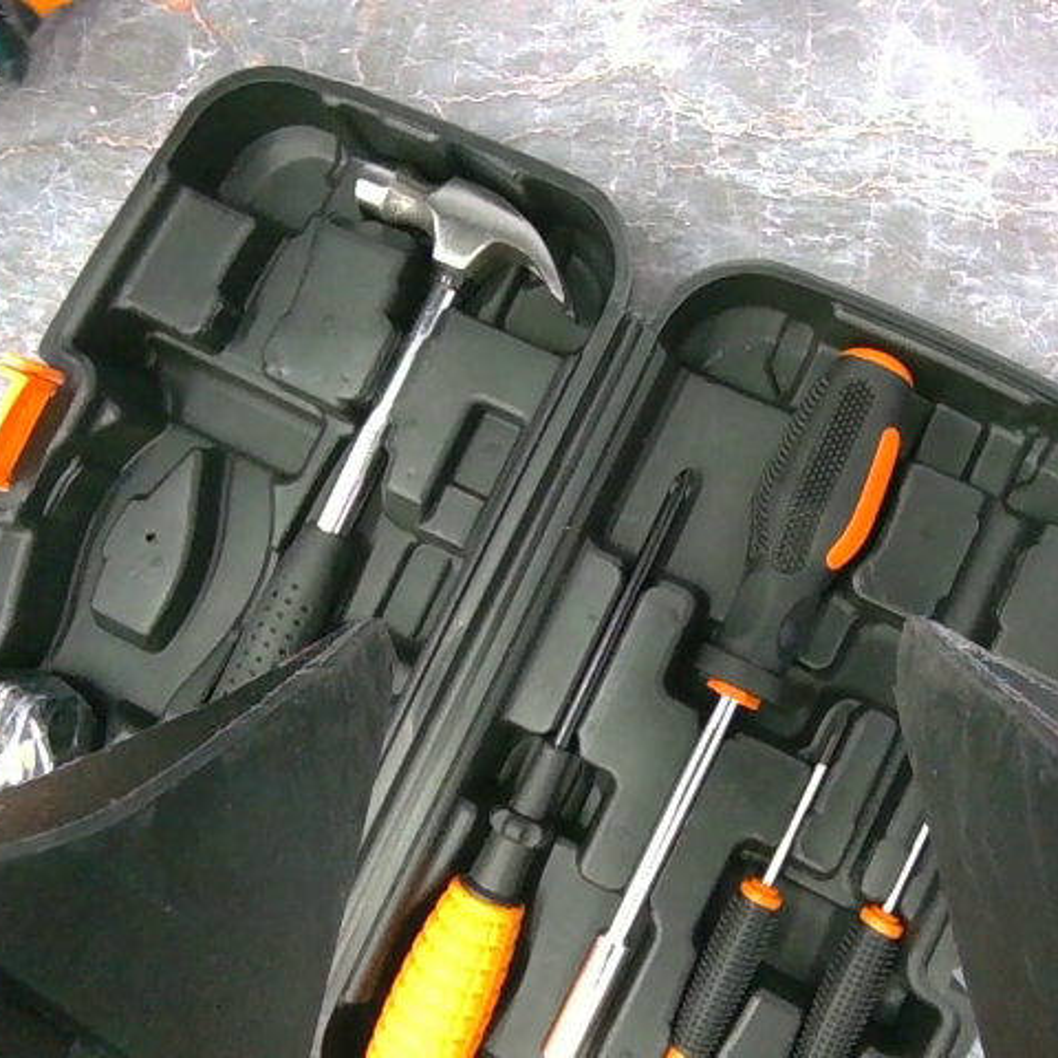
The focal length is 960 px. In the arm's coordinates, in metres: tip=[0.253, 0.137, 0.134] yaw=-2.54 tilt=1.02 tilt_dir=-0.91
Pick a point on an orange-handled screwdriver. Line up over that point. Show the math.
Orange-handled screwdriver: pixel (821, 494)
Going straight down, the gripper lands at: (684, 650)
Gap right in the picture ≈ 0.035 m
Gap up in the picture ≈ 0.038 m
Picture right, in the arm's axes = (cos(yaw), sin(yaw)) = (cos(-2.54), sin(-2.54)) = (-0.824, -0.566)
Picture up, in the arm's axes = (-sin(yaw), cos(yaw)) = (0.566, -0.824)
Move = gap right × picture right + gap up × picture up = 0.035 × (-0.824, -0.566) + 0.038 × (0.566, -0.824) = (-0.007, -0.051) m
New position = tip + move = (0.253, 0.137) + (-0.007, -0.051) = (0.246, 0.086) m
Length of the move = √((-0.007)² + (-0.051)²) = 0.051 m
Already lined up (within 0.02 m)? 0.051 ≥ 0.02, so no
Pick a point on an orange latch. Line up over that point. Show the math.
Orange latch: pixel (34, 380)
Going straight down, the gripper lands at: (684, 650)
Gap right in the picture ≈ -0.174 m
Gap up in the picture ≈ 0.072 m
Picture right, in the arm's axes = (cos(yaw), sin(yaw)) = (cos(-2.54), sin(-2.54)) = (-0.824, -0.566)
Picture up, in the arm's axes = (-sin(yaw), cos(yaw)) = (0.566, -0.824)
Move = gap right × picture right + gap up × picture up = -0.174 × (-0.824, -0.566) + 0.072 × (0.566, -0.824) = (0.184, 0.039) m
New position = tip + move = (0.253, 0.137) + (0.184, 0.039) = (0.437, 0.176) m
Length of the move = √(0.184² + 0.039²) = 0.188 m
Already lined up (within 0.02 m)? 0.188 ≥ 0.02, so no
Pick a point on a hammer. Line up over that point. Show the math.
Hammer: pixel (457, 210)
Going straight down, the gripper lands at: (684, 650)
Gap right in the picture ≈ -0.062 m
Gap up in the picture ≈ 0.123 m
Picture right, in the arm's axes = (cos(yaw), sin(yaw)) = (cos(-2.54), sin(-2.54)) = (-0.824, -0.566)
Picture up, in the arm's axes = (-sin(yaw), cos(yaw)) = (0.566, -0.824)
Move = gap right × picture right + gap up × picture up = -0.062 × (-0.824, -0.566) + 0.123 × (0.566, -0.824) = (0.121, -0.066) m
New position = tip + move = (0.253, 0.137) + (0.121, -0.066) = (0.374, 0.071) m
Length of the move = √(0.121² + (-0.066)²) = 0.138 m
Already lined up (within 0.02 m)? 0.138 ≥ 0.02, so no
